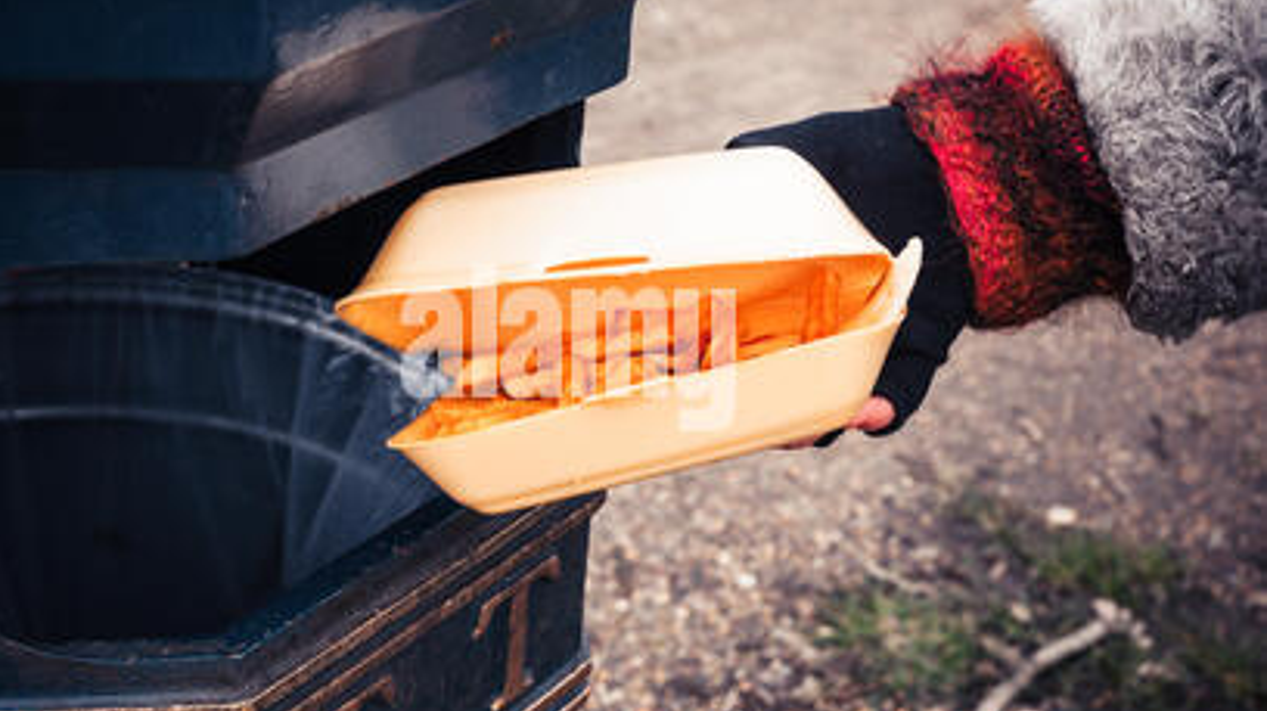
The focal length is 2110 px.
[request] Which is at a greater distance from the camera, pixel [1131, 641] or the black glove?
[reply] pixel [1131, 641]
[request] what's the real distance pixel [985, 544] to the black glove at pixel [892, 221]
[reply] 49.2 cm
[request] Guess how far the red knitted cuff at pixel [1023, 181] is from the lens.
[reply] 86.1 cm
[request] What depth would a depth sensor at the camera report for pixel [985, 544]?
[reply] 134.4 cm
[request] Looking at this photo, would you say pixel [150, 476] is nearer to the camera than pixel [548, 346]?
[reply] no
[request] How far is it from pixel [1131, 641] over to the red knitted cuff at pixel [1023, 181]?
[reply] 48.6 cm
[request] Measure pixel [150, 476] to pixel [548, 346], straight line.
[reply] 35.2 cm
